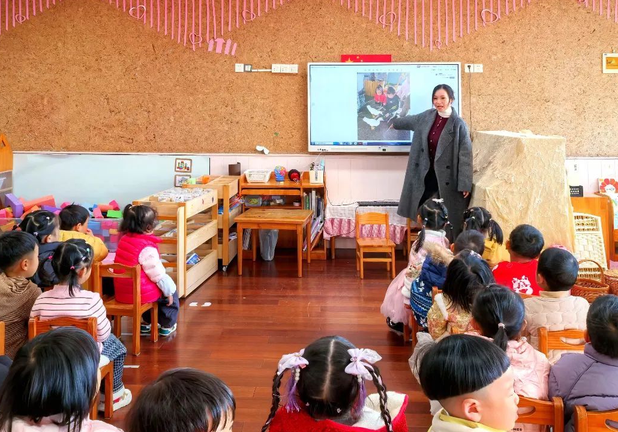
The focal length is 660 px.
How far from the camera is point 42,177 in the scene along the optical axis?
6989mm

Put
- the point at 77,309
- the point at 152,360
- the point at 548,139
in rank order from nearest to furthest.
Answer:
1. the point at 77,309
2. the point at 152,360
3. the point at 548,139

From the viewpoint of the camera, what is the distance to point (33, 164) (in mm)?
6965

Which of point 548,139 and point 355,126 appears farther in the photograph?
point 355,126

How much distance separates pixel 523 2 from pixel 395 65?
141 centimetres

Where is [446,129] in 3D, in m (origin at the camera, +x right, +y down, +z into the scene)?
(1.18, -0.74, 5.64)

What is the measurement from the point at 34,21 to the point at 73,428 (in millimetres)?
6273

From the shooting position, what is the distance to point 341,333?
4.33 m

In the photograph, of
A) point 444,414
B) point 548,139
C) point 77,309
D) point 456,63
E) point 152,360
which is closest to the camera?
point 444,414

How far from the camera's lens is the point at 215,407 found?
1192 mm

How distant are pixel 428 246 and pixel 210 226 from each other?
2501 millimetres

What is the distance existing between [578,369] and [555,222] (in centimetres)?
285

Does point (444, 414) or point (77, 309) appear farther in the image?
point (77, 309)

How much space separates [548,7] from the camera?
6512mm

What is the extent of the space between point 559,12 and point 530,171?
8.61ft

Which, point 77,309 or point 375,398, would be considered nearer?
point 375,398

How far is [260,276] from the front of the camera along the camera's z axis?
5.90m

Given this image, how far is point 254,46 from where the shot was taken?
672 centimetres

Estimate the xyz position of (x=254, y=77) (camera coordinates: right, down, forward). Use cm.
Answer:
(-57, -143, 675)

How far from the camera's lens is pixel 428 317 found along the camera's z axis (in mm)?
2929

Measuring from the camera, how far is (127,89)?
682 cm

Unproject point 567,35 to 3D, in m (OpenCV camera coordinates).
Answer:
(2.58, -1.80, 6.53)

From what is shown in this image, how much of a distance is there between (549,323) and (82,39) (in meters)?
5.80
